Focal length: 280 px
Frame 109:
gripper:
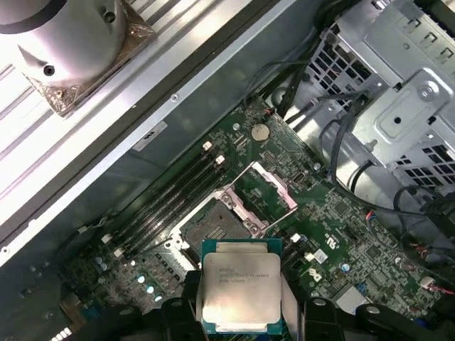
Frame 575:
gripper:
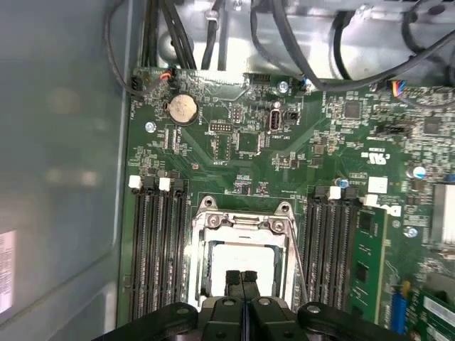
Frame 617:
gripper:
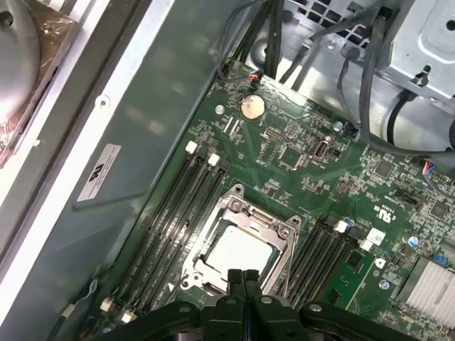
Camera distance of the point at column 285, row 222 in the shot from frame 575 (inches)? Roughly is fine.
8 in.

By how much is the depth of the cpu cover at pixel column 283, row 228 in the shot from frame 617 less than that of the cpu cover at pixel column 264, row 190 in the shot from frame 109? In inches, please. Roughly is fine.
3 in.

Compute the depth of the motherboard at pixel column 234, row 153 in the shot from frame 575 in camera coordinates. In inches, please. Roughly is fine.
8 in.

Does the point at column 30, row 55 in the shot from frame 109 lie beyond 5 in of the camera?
Yes.

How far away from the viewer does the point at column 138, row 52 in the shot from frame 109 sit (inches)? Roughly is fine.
14 in.

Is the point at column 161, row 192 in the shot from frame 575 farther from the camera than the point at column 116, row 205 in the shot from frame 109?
No.

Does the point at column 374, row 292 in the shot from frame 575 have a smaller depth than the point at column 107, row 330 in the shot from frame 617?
Yes.

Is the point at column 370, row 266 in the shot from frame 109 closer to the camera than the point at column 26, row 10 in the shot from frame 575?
No.

